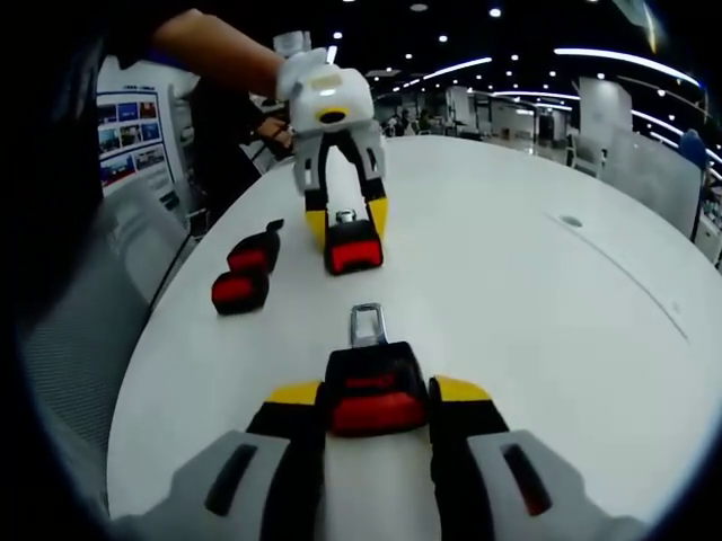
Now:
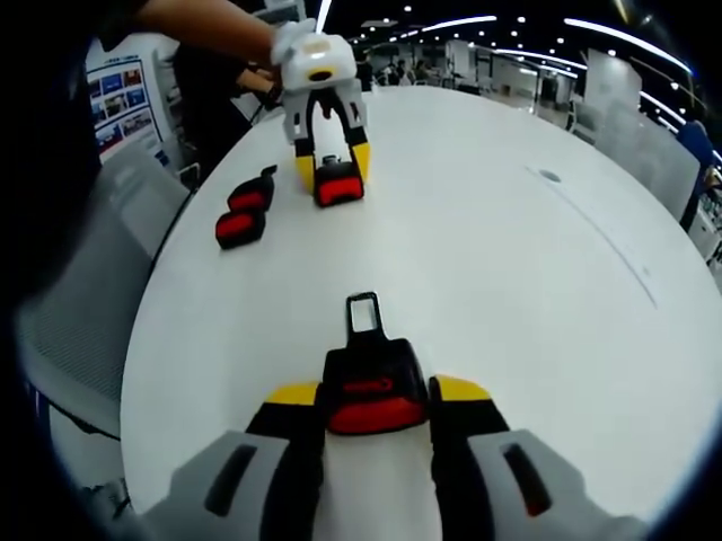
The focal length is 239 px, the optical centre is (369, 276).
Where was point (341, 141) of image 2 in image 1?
[356, 195]
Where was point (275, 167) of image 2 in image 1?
[282, 221]
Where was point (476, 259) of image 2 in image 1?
[515, 332]
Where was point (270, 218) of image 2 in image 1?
[273, 282]
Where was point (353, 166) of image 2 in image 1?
[369, 225]
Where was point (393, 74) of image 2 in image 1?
[398, 125]
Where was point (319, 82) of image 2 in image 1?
[332, 124]
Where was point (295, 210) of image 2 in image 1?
[302, 273]
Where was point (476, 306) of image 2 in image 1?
[520, 389]
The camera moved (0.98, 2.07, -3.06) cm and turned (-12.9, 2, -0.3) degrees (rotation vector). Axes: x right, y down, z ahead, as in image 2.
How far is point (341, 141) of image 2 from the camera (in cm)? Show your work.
Match in image 1: (356, 195)
Lens distortion: too large to triangulate
Depth ~ 40.8 cm
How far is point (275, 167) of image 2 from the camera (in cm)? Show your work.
Match in image 1: (282, 221)
Lens distortion: too large to triangulate
Depth ~ 34.7 cm
